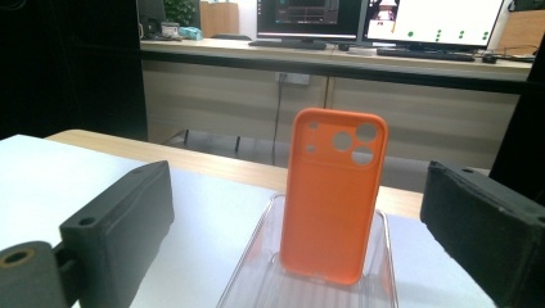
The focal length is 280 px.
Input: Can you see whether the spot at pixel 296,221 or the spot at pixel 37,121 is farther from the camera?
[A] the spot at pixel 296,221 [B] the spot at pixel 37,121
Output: B
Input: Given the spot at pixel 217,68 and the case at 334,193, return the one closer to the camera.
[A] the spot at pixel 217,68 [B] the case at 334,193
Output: B
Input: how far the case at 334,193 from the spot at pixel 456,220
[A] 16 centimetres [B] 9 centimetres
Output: A
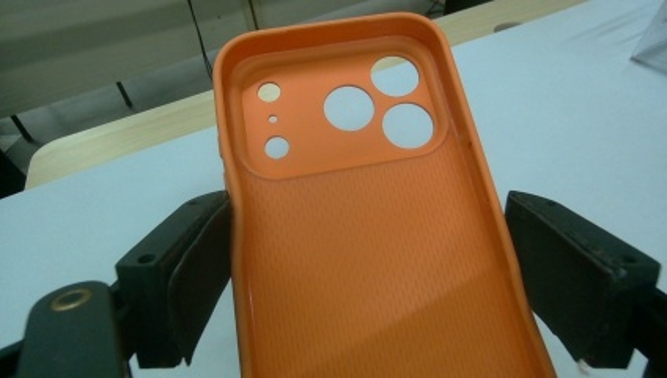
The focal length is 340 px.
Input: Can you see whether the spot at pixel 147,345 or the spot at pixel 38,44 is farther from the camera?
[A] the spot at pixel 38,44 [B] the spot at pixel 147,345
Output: A
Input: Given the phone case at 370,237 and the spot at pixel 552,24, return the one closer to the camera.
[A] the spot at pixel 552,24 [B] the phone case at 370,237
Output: B
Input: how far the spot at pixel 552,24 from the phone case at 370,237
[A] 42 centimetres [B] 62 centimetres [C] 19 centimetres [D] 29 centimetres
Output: A
